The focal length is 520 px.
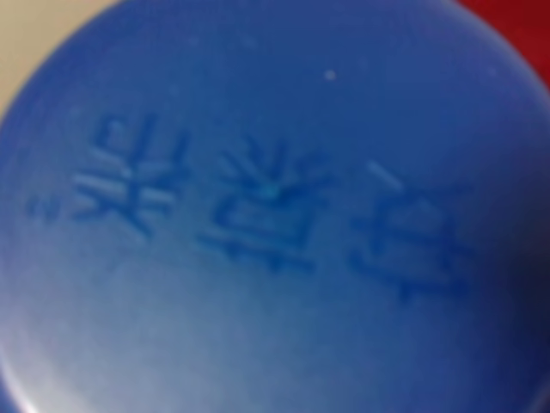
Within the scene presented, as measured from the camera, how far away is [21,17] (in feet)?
1.731

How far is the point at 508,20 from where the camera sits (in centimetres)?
42.3

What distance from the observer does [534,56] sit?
1.333 feet

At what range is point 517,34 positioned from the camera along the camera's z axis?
1.365 ft

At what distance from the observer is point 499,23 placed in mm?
423
